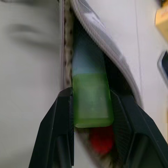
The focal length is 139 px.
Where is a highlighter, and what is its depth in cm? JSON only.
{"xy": [91, 94], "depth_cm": 8.9}
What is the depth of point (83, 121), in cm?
8.3
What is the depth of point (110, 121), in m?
0.082
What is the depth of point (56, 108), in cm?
7.1
